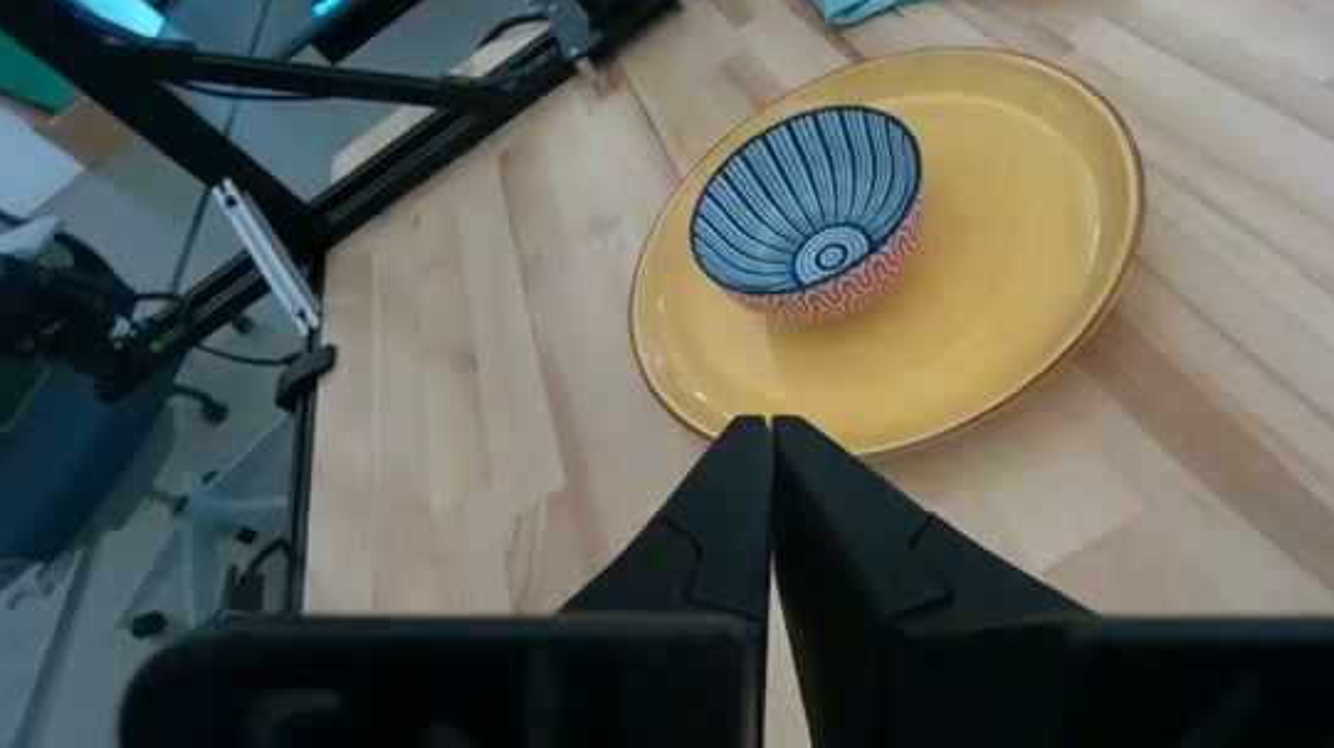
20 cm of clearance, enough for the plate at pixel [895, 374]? No.
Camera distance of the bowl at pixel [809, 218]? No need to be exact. The z-distance from the camera to the bowl at pixel [809, 218] is 43 cm.
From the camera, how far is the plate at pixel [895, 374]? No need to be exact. The plate at pixel [895, 374] is at a depth of 37 cm.
